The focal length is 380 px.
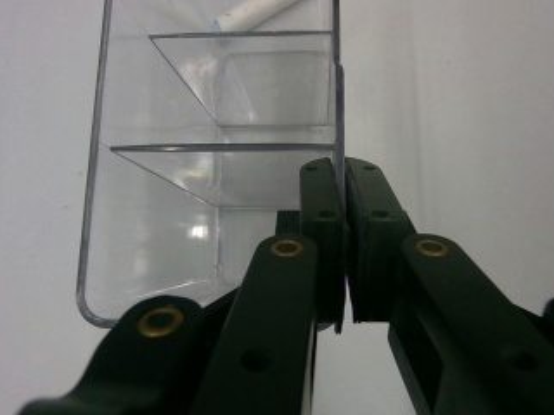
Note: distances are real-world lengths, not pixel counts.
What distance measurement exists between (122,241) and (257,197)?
76 millimetres

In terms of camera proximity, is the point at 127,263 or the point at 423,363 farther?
the point at 127,263

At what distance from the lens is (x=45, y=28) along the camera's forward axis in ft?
0.75

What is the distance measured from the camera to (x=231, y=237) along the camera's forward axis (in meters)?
0.20

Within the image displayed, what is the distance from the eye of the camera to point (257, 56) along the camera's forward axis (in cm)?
20.8

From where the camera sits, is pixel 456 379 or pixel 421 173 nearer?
pixel 456 379

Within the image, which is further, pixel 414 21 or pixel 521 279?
pixel 414 21

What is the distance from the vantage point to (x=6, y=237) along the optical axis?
8.56 inches

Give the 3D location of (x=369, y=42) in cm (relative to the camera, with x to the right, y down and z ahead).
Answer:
(5.0, -8.9, 19.9)

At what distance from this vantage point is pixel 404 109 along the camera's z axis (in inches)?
7.54

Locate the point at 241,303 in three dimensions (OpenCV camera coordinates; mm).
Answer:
(-6, 16, 64)

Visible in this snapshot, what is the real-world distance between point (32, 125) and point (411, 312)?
23.3 cm

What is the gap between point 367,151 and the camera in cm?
19.2

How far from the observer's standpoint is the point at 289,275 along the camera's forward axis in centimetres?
7.0

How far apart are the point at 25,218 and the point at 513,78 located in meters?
0.27

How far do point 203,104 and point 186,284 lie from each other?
9.6cm

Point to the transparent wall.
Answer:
[334, 125]

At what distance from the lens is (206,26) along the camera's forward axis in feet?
0.70
